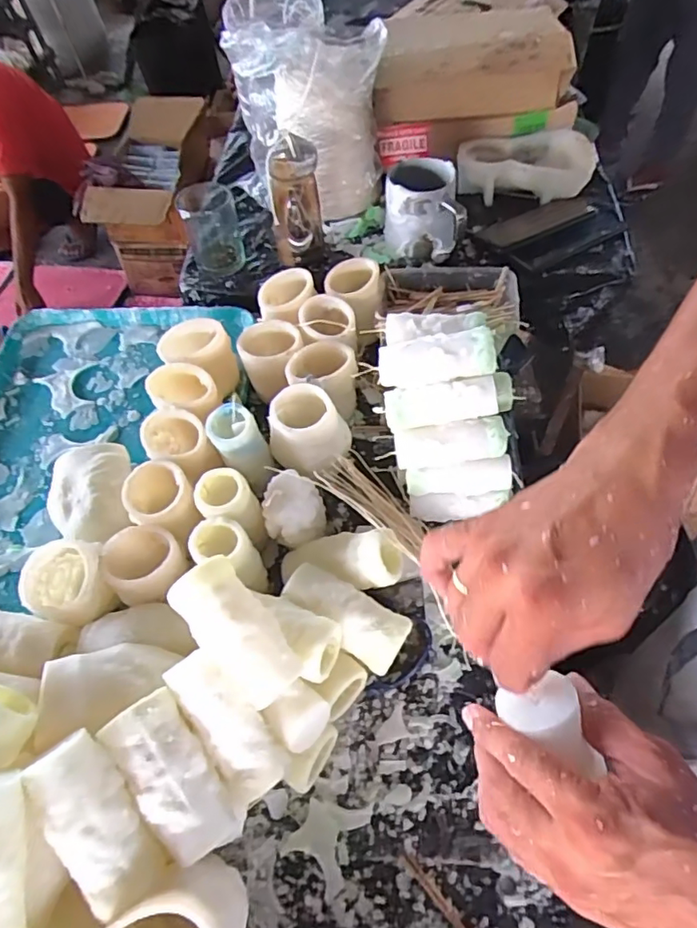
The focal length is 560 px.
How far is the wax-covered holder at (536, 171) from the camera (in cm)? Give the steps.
Opposite edges: (457, 179), (598, 160)
Physical span ~ 20.5 cm
Apparent span = sqrt((598 - 457)**2 + (179 - 160)**2) = 142 px
Distance = focal length * physical span / apparent span = 560 * 20.5 / 142 = 80.8 cm
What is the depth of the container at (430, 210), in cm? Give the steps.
Opposite edges: (423, 158), (423, 263)
Physical span ~ 13.5 cm
Apparent span = 263 - 158 = 105 px
Distance = focal length * physical span / apparent span = 560 * 13.5 / 105 = 72.0 cm
